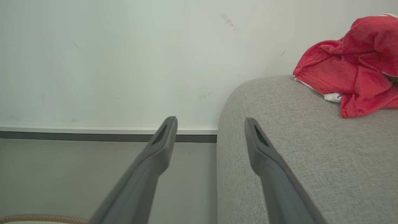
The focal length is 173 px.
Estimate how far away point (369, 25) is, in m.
0.195
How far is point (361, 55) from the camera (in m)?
0.227
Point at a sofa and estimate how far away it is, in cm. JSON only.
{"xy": [304, 168], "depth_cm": 17.2}
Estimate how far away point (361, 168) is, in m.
0.157
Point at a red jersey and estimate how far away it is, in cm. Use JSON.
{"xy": [368, 63], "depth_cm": 22.3}
